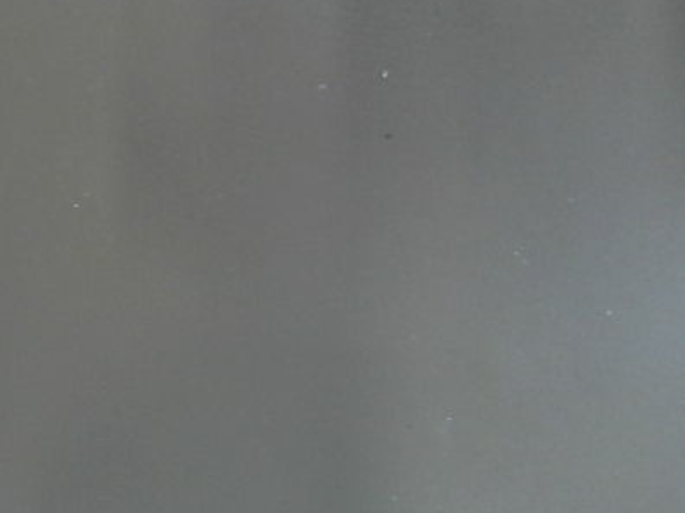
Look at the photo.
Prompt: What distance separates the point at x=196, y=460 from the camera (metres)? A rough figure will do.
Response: About 0.30 metres.

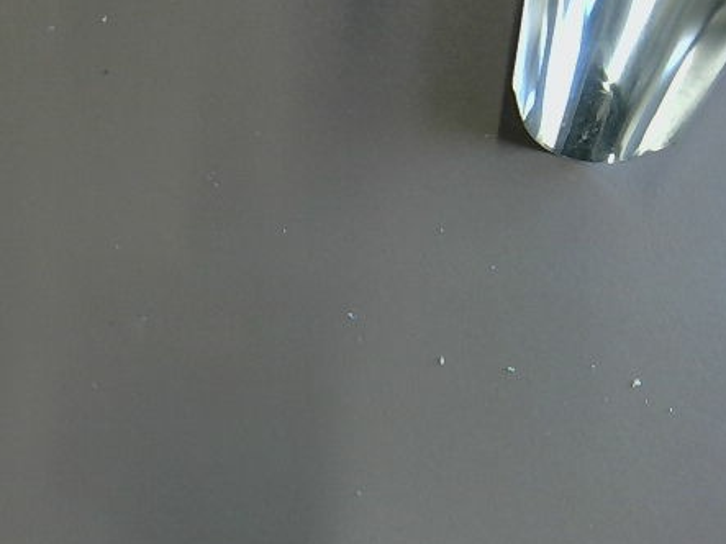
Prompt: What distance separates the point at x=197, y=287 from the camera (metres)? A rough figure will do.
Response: About 0.32 metres.

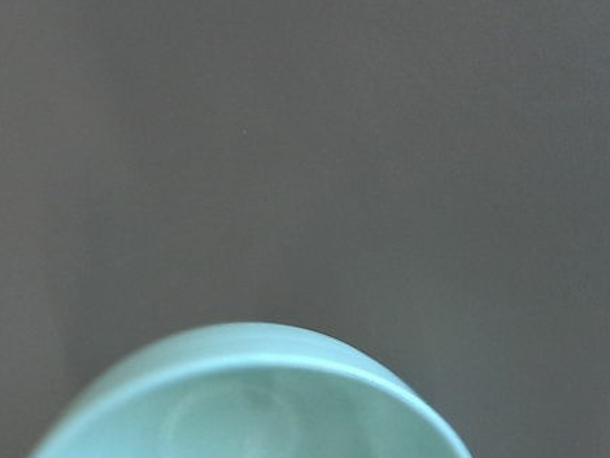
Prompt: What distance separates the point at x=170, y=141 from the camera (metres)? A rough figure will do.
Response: About 0.23 metres.

